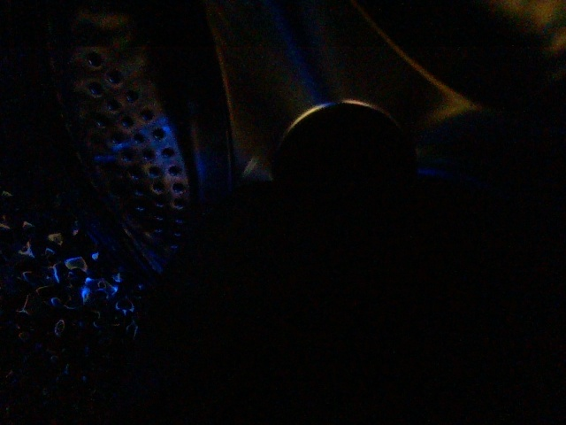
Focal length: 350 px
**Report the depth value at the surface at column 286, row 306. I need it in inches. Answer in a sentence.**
The surface at column 286, row 306 has a depth from the camera of 3.3 inches.

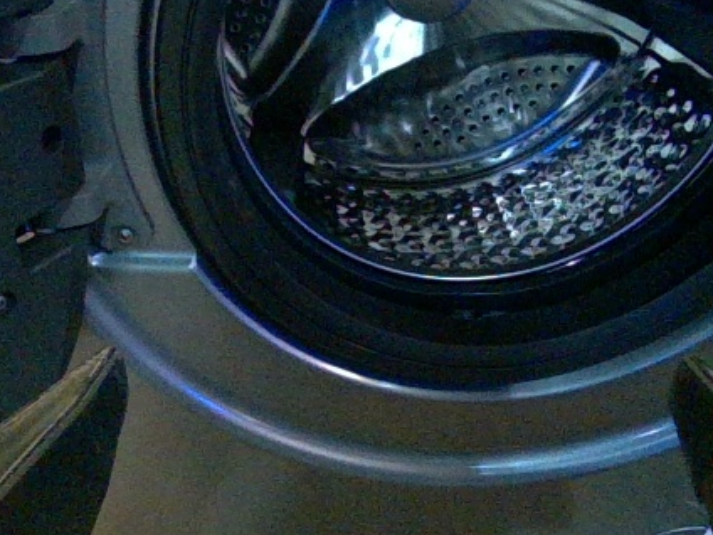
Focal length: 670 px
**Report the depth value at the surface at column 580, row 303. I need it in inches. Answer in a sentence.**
The surface at column 580, row 303 has a depth from the camera of 17.8 inches.

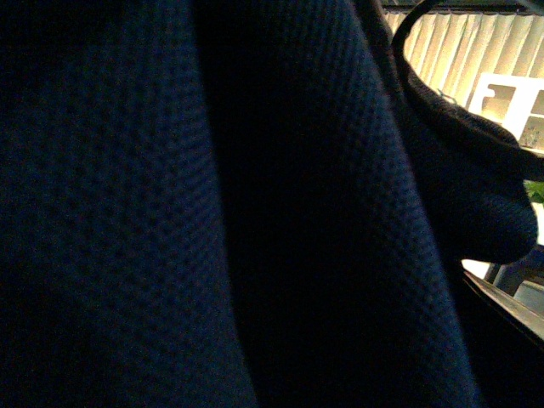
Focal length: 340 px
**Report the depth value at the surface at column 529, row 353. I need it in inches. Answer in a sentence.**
The surface at column 529, row 353 has a depth from the camera of 2.6 inches.

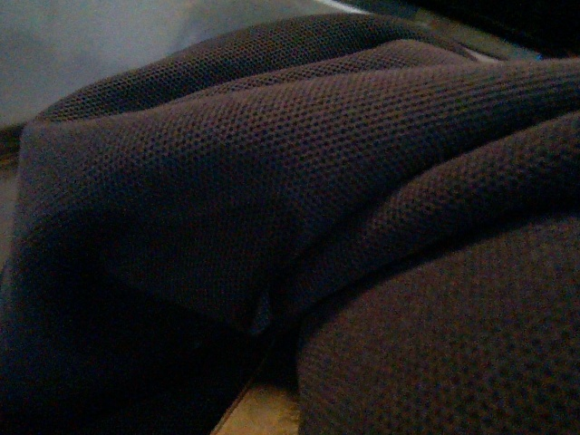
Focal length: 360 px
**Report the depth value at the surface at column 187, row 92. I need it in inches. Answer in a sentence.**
The surface at column 187, row 92 has a depth from the camera of 3.1 inches.

